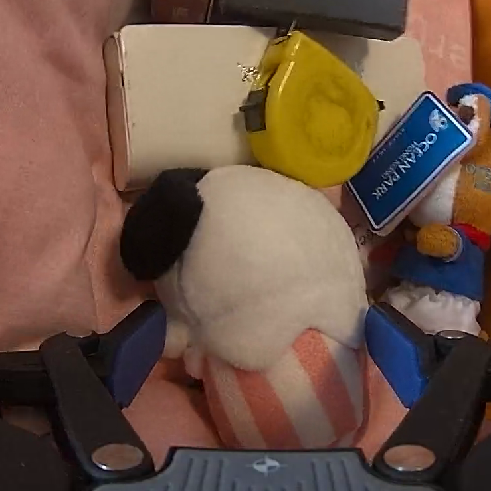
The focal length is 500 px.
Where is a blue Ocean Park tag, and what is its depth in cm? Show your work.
Position in the image: (427, 139)
Edge pixels: (361, 206), (454, 112)
Span in pixels = √((454 − 361)² + (206 − 112)²) = 132 px
Actual span ≈ 6.0 cm
Distance = focal length × actual span / span in pixels = 500 × 6.0 / 132 = 22.7 cm
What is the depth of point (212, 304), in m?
0.14
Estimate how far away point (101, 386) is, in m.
0.08
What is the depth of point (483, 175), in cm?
20.4
